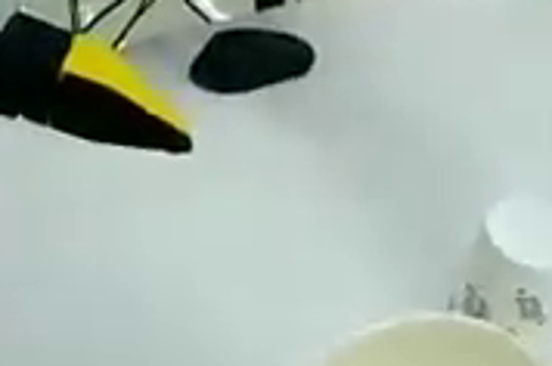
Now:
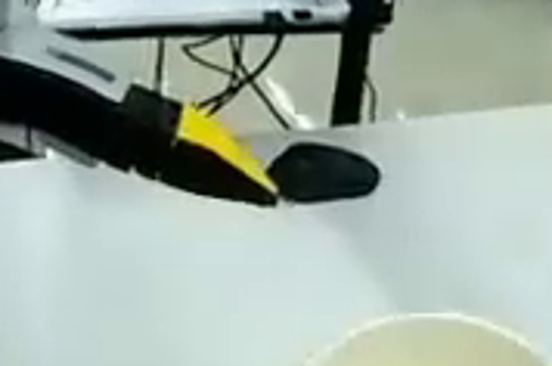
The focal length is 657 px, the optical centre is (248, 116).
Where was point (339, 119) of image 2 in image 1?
[263, 3]
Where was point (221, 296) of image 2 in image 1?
[163, 206]
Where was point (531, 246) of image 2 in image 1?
[487, 107]
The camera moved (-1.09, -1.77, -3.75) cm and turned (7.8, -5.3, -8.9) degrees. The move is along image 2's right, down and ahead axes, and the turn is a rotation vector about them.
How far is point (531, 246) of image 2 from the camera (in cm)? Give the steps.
Same point in image 1: (487, 107)
Lens distortion: too large to triangulate
Depth ≈ 52.4 cm
